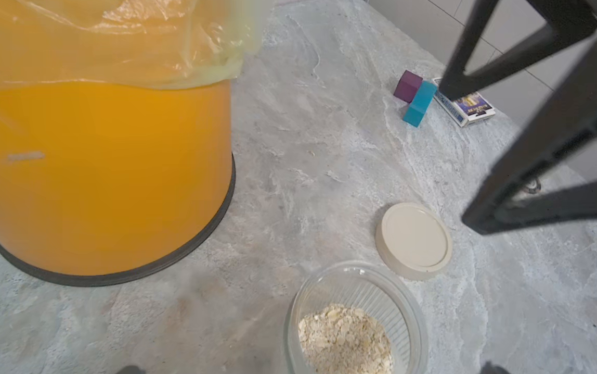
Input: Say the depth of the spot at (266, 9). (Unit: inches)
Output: Depth: 8.1 in.
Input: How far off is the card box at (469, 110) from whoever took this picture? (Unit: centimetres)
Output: It's roughly 50.3 cm from the lens.
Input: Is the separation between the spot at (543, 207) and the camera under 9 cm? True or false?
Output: false
